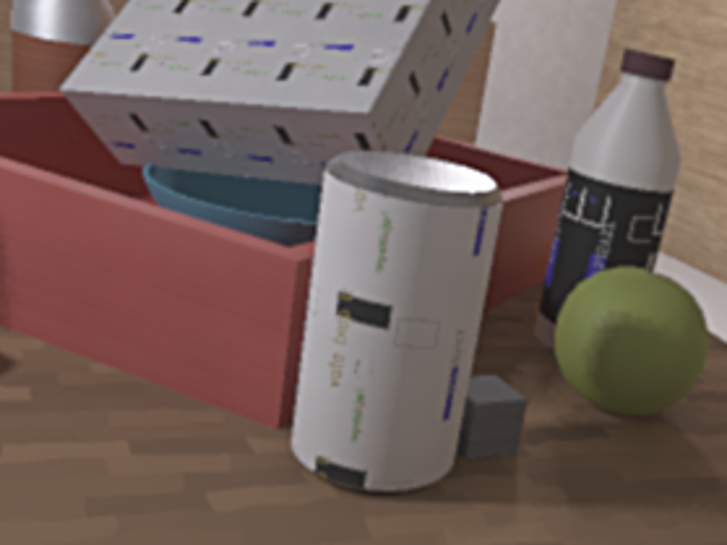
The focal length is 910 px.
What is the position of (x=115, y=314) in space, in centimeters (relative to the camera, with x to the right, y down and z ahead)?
(-10.6, 1.9, 42.8)

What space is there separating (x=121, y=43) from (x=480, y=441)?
13.56 inches

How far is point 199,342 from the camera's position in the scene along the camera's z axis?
407 mm

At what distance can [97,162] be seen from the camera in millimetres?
680

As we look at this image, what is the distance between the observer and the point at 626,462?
401mm

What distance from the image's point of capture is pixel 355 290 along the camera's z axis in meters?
0.328

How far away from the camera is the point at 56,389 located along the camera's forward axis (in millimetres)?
408

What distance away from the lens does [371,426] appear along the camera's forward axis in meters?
0.339

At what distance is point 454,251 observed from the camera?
1.057 feet

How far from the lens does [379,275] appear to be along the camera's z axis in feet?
1.060

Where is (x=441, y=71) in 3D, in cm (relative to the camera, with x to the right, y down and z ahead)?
(4.6, -11.6, 53.5)

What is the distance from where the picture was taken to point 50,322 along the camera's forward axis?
449 mm

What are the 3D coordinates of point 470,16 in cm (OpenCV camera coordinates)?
(6.6, -15.4, 55.9)
